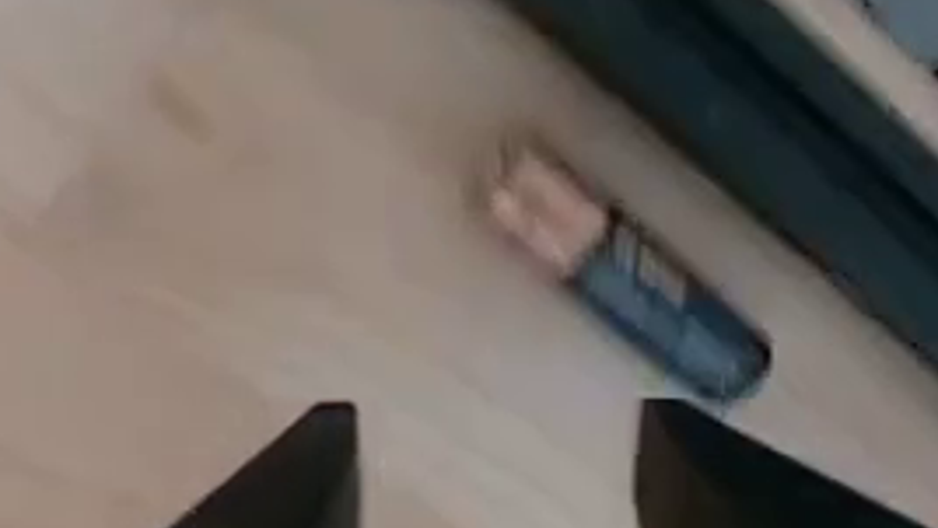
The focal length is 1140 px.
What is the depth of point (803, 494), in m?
0.09
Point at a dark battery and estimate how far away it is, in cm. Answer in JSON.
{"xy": [575, 229], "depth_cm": 15.5}
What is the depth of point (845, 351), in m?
0.17
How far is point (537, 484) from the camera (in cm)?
16.3
